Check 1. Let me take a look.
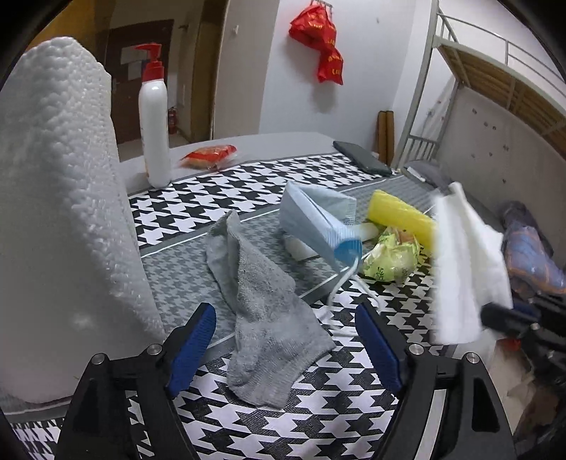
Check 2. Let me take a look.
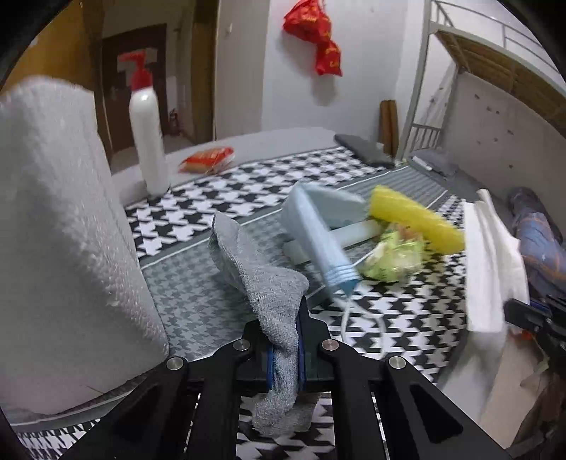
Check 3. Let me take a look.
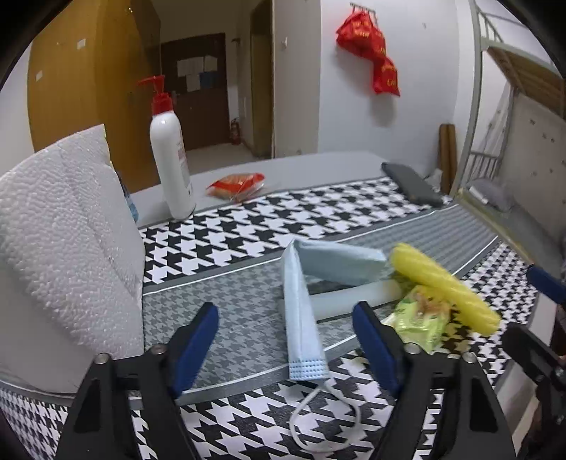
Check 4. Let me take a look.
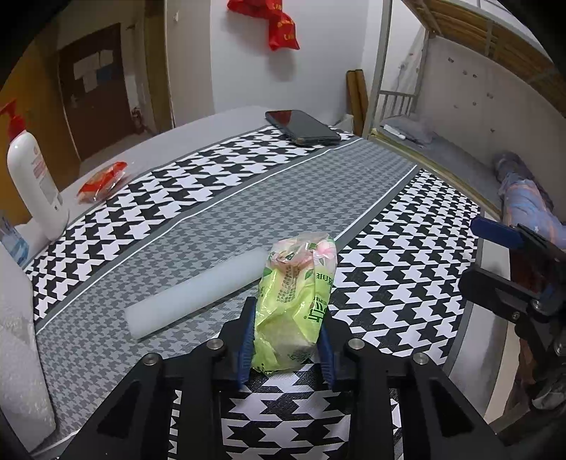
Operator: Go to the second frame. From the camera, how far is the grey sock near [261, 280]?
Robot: Somewhere near 8.5 centimetres.
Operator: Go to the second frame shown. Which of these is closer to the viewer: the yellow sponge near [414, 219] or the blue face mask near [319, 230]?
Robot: It looks like the blue face mask is nearer.
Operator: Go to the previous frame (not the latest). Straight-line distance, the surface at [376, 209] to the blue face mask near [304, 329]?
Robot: 23.9 centimetres or so.
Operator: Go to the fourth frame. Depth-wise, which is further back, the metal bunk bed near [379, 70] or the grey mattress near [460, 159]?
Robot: That would be the grey mattress.
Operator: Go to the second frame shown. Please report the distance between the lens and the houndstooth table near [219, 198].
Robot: About 25.7 centimetres.
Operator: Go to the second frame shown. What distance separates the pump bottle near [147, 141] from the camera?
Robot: Approximately 20.1 centimetres.
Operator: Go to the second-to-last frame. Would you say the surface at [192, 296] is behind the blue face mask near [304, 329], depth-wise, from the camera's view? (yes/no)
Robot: yes
